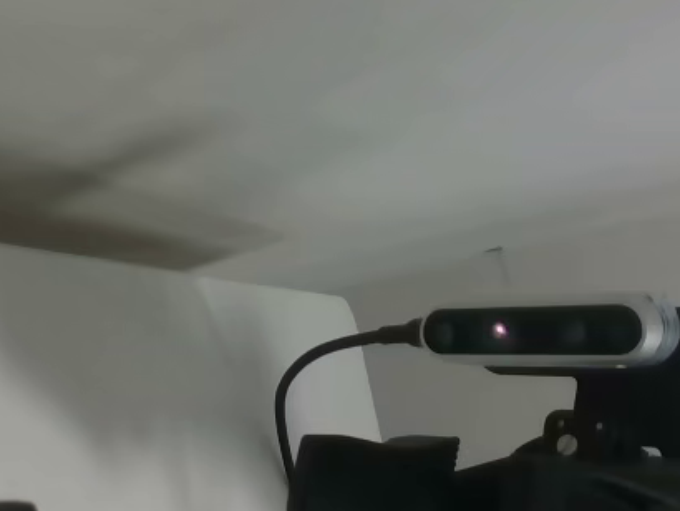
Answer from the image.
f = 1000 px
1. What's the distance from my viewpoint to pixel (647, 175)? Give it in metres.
0.581 metres
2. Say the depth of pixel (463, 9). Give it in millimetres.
320 millimetres
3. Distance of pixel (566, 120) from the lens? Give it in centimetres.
45.0 centimetres
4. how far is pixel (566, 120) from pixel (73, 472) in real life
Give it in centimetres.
26.3 centimetres
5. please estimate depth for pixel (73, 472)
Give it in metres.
0.308 metres
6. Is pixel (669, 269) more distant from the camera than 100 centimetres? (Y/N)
N
